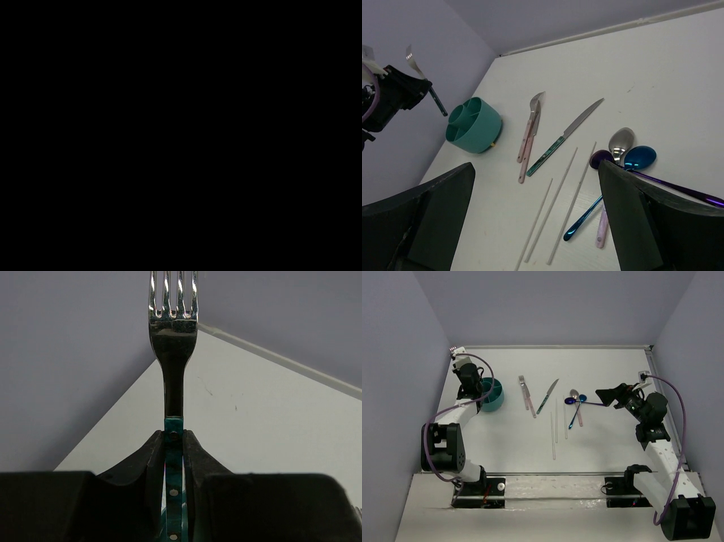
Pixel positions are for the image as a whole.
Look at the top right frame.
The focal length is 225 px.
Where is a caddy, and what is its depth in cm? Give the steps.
Position in the image: (473, 125)
Opposite edges: (460, 148), (487, 104)
Size in the image = sqrt((487 - 460)**2 + (148 - 104)**2) = 52 px
Physical size ~ 13.8 cm
Depth = focal length * physical size / size in the image = 225 * 13.8 / 52 = 59.7 cm
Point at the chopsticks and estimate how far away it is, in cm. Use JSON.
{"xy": [551, 205], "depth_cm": 41.4}
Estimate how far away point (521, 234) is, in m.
0.420
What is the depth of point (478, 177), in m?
0.594
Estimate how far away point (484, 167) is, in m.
0.596
